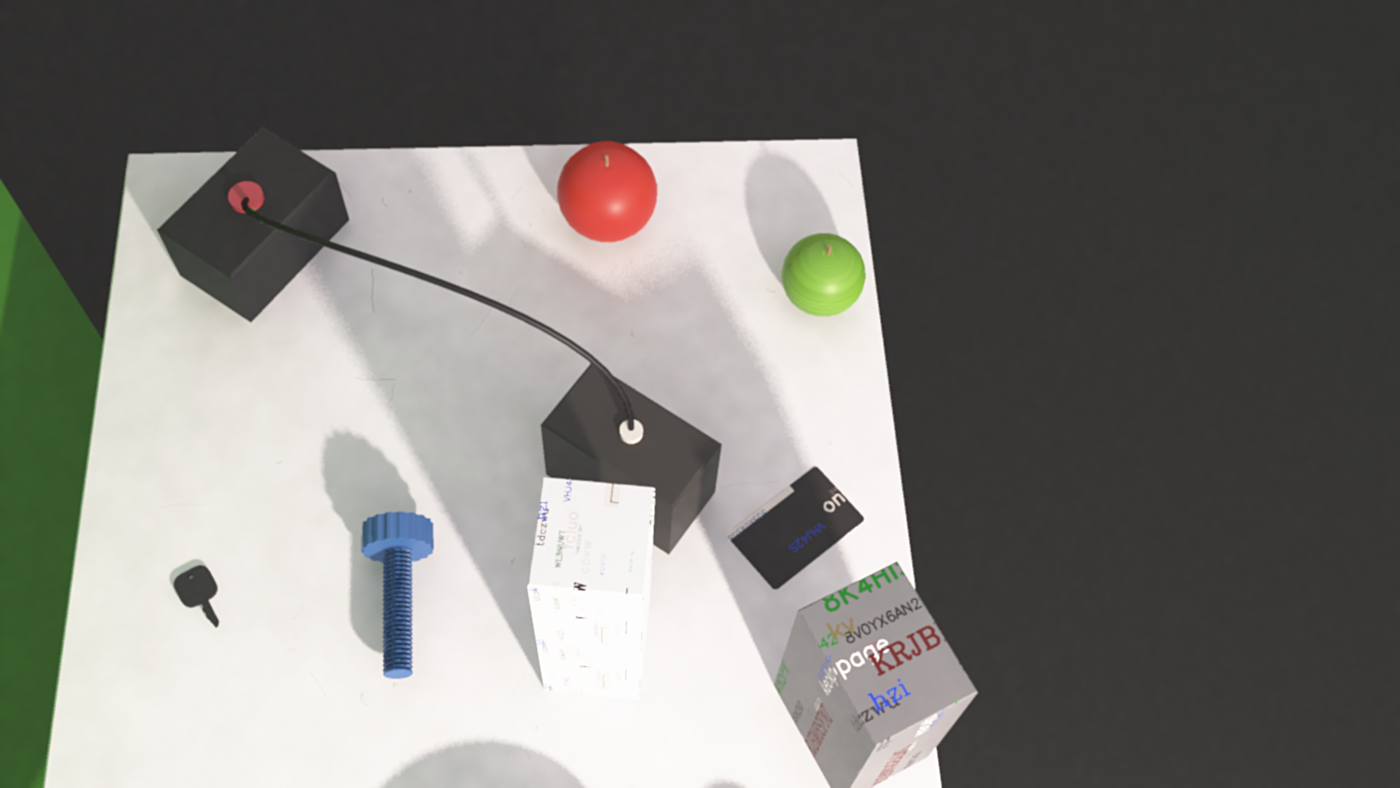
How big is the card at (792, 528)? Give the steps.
Real size: about 8.5 cm
Endpoints: (750, 562), (840, 491)
Apparent size = sqrt((840 - 750)^2 + (562 - 491)^2) = 115 px
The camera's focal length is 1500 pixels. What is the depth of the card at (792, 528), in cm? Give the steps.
Depth = focal length * real size / apparent size = 1500 * 8.5 / 115 = 110.9 cm
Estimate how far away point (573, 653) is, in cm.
92.1
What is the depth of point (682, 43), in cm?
215.0
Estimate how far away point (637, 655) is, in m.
0.914
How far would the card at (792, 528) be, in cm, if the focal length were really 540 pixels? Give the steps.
Depth = focal length * real size / apparent size = 540 * 8.5 / 115 = 39.9 cm
